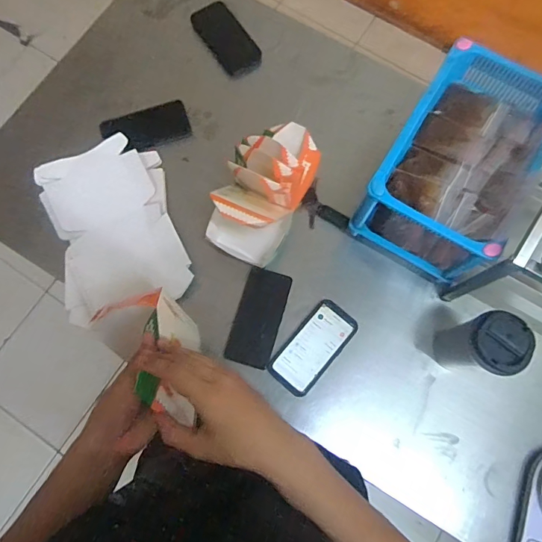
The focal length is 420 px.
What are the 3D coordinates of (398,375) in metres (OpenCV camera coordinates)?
(0.211, 0.173, 0.696)

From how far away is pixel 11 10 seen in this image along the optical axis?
1.817 m

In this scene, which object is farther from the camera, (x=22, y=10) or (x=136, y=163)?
(x=22, y=10)

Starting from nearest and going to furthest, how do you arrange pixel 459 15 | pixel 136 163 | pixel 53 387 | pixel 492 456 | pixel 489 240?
1. pixel 489 240
2. pixel 492 456
3. pixel 136 163
4. pixel 53 387
5. pixel 459 15

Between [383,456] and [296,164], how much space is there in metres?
0.467

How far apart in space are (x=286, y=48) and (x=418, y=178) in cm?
43.6

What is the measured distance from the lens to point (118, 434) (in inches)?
17.15

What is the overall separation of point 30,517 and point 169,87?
737 mm

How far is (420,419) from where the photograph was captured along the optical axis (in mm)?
675

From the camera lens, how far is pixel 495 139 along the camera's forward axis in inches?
25.39

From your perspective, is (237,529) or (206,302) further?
(206,302)

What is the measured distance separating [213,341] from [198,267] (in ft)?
0.426

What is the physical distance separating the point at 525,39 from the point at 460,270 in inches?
49.87

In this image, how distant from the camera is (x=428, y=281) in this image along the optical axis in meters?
0.741

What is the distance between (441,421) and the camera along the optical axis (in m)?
0.673

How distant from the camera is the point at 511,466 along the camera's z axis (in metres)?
0.640

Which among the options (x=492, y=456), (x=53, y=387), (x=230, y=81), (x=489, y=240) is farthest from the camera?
(x=53, y=387)

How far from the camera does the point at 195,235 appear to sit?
29.01 inches

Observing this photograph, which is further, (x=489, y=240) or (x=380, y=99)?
(x=380, y=99)

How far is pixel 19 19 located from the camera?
1833 mm

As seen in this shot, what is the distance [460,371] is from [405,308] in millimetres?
132

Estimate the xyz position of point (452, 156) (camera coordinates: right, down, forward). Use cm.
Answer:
(27.7, -17.5, 64.3)

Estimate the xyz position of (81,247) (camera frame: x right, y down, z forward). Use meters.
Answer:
(-0.321, -0.040, 0.713)
